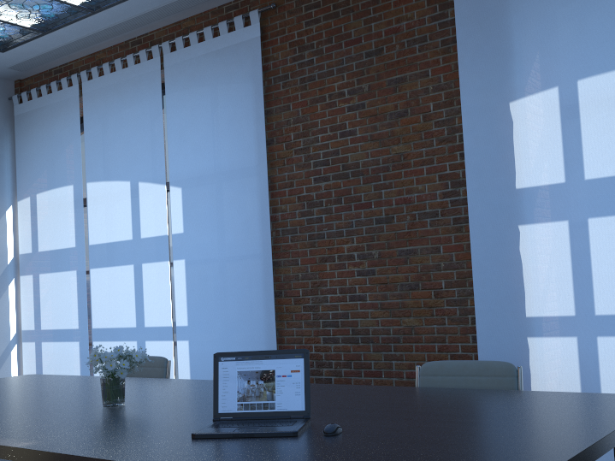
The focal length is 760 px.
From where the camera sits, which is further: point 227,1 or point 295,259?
point 227,1

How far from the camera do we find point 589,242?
4.86m

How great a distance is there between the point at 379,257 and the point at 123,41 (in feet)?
12.5

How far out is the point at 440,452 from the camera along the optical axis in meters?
2.26

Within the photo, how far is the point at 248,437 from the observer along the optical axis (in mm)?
2657

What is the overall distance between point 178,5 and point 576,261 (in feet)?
13.8

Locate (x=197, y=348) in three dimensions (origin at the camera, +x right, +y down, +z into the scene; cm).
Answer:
(-101, 109, 694)

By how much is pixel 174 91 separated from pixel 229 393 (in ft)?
15.7

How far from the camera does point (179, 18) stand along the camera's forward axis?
731cm

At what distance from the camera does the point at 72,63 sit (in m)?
8.37

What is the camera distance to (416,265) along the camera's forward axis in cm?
569

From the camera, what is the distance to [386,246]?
5854mm

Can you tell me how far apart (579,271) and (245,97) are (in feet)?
10.6

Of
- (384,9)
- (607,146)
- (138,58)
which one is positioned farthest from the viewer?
(138,58)

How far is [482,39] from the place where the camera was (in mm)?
5353

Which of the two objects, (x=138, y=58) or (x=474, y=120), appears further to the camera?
(x=138, y=58)

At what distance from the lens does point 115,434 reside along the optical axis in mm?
2885

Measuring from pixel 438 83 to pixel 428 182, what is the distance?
73 cm

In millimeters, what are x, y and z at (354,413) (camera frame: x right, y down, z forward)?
(191, 744, 3061)

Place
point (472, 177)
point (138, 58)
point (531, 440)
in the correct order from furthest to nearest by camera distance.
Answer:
point (138, 58)
point (472, 177)
point (531, 440)

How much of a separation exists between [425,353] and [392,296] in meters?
0.51

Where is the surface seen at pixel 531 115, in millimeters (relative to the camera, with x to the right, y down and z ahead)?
(1507, -776, 5122)

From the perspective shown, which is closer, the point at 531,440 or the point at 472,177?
the point at 531,440
